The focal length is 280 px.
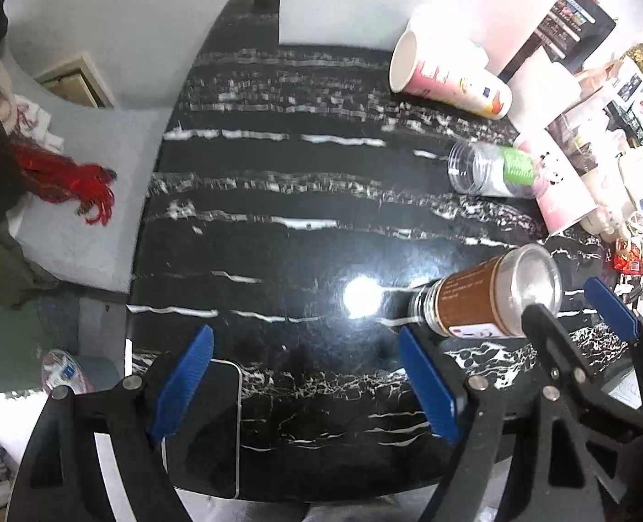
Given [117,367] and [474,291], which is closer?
[474,291]

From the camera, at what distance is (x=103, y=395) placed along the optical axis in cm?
6.3

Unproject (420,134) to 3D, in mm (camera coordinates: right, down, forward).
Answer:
(122, -151, 300)

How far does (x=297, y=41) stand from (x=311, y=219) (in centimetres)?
28.0

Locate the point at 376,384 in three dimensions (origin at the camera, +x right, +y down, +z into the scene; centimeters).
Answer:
(5.0, 11.2, 23.3)

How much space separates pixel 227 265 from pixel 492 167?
0.28 meters

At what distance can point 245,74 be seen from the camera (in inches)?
11.44

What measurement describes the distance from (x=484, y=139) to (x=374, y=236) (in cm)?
23.6

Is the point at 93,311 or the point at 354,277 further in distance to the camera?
the point at 93,311

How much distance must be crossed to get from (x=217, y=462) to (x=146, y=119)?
78.1 centimetres

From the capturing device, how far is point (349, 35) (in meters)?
0.30

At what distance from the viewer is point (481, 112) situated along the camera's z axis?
29.9cm

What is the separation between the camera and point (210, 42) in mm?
301

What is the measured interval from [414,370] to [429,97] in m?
0.33

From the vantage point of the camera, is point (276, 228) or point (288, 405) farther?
point (276, 228)

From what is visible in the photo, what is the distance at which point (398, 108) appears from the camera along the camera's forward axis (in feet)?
1.00

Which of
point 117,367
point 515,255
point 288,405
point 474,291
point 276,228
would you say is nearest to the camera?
point 515,255

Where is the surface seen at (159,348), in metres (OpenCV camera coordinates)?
(-0.145, 0.081, 0.215)

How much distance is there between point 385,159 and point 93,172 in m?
0.68

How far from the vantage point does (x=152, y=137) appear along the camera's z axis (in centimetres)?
57.2

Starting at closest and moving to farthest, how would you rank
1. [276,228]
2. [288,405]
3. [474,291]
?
[474,291] → [288,405] → [276,228]

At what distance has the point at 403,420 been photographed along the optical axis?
0.749ft

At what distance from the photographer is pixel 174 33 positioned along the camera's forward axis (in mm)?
418
